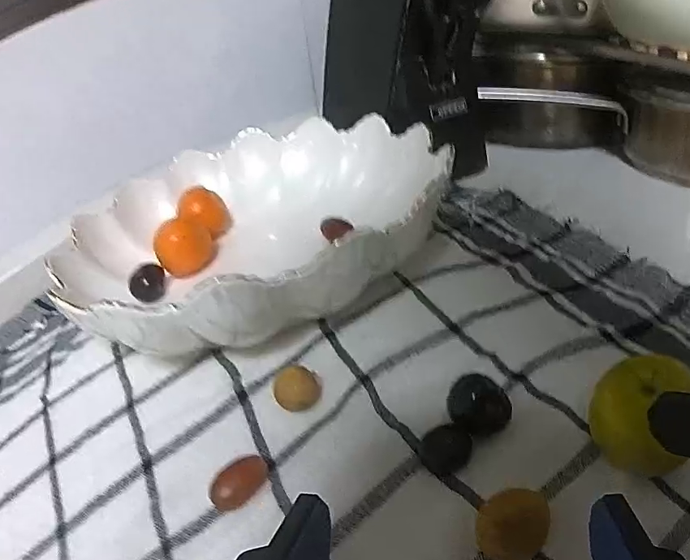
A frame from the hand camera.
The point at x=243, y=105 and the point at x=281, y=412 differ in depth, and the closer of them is the point at x=281, y=412.
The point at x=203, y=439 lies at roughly 23.3 cm from the camera.
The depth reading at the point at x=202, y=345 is 26.2 cm.
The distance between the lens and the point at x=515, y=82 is 46.5 cm.
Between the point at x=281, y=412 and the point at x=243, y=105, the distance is 37.2 cm.
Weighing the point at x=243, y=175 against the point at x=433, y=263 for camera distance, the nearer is the point at x=433, y=263.
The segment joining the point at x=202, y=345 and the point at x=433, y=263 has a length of 15.7 cm.
